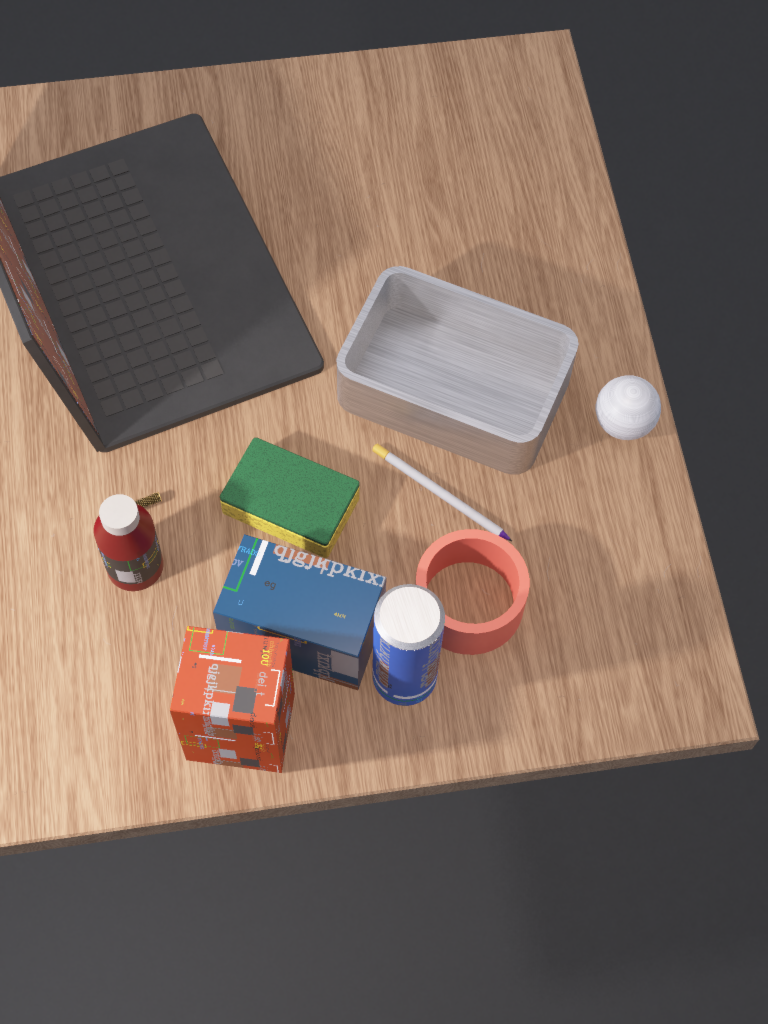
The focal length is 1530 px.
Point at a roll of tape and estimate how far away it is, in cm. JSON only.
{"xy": [488, 556], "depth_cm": 128.9}
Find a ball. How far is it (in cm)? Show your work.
Location: (628, 407)
Edge pixels: (605, 430), (650, 385)
Size in the image = √((650 - 605)² + (430 - 385)²) = 64 px
Actual size ≈ 5.5 cm
Depth = focal length × actual size / size in the image = 1530 × 5.5 / 64 = 131.5 cm
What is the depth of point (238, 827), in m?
2.101
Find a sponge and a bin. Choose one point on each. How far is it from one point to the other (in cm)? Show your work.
Sponge: pixel (290, 497), depth ≈ 129.7 cm
Bin: pixel (455, 369), depth ≈ 138.9 cm
Difference in the image plane ≈ 18.5 cm
Depth difference = 138.9 - 129.7 = 9.2 cm
Straight-line distance = √(difference in the image plane² + depth difference²) = √(18.5² + 9.2²) = 20.7 cm
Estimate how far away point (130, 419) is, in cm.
135.0
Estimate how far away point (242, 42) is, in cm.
272.3
